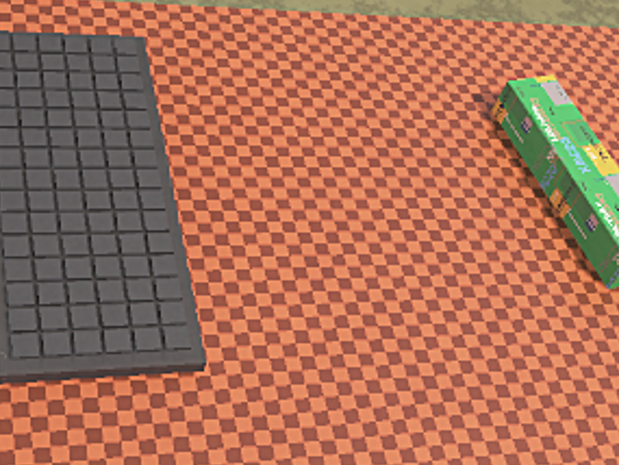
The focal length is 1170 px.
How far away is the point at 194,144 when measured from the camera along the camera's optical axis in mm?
883

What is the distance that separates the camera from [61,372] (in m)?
0.724

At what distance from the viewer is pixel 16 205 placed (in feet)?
2.577

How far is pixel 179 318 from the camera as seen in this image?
76.3 centimetres

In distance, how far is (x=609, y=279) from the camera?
0.895 metres

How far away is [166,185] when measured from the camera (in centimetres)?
83.3

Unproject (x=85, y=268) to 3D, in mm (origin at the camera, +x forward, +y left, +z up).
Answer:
(768, 147, -23)

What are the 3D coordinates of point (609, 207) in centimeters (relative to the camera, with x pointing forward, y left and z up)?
(90.2, -23.3, 1.9)

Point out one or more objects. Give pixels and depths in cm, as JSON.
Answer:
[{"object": "box", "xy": [583, 181], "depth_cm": 91.3}]

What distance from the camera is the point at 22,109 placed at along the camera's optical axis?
83.9 centimetres

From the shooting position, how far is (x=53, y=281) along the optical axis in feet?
2.491
